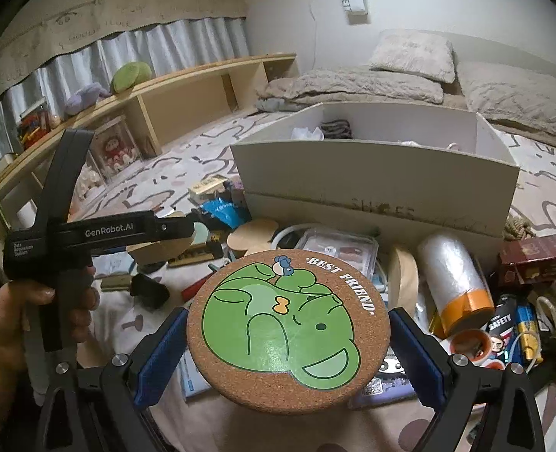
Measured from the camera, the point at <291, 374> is 2.8 in away.
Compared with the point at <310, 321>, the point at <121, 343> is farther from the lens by 4.4 in.
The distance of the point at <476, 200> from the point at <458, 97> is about 34.6 in.
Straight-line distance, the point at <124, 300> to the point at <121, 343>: 2.6 in.
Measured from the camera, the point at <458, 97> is 24.8 in away.
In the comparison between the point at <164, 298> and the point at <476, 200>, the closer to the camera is the point at <476, 200>.
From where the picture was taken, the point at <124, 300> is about 10.1 in away.
